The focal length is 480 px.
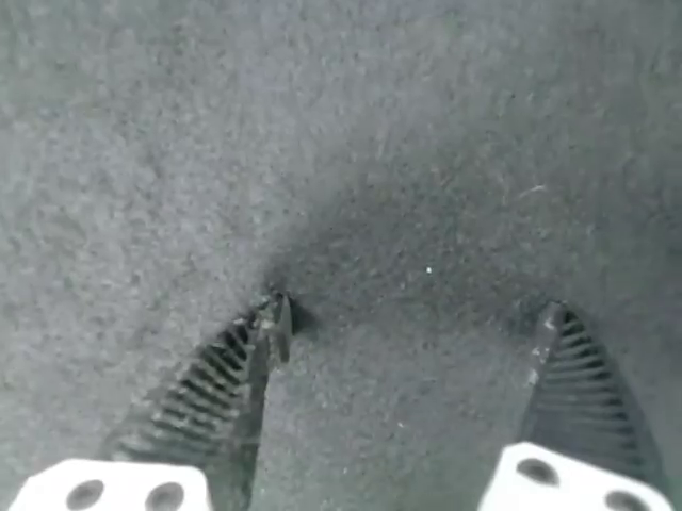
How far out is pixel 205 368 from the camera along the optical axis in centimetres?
9.9

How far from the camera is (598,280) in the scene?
12.2 centimetres

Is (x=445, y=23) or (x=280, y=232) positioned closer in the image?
(x=445, y=23)

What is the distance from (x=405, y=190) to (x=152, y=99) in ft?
0.199

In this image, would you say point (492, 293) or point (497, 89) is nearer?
point (497, 89)

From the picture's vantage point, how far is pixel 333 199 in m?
0.117

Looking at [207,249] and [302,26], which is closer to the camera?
[302,26]

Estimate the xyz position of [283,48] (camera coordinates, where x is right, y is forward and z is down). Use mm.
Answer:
(-11, 103, -43)

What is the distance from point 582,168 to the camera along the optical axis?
0.111 meters

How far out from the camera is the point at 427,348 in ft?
0.436

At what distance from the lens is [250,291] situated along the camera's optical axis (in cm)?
12.7

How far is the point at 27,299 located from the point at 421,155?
0.108m

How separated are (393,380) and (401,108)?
7.5cm

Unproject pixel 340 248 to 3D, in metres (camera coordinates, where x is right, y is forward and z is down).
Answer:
(0.001, 0.122, 0.000)

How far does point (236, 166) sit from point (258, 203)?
1.0cm

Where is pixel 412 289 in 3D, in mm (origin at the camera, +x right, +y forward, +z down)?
(20, 126, 10)

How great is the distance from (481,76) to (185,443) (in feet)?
0.303

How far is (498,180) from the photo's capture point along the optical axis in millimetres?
113

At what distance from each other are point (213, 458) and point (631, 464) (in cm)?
6.8

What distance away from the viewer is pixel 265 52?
0.103m

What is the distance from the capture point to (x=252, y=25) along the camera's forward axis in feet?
0.332
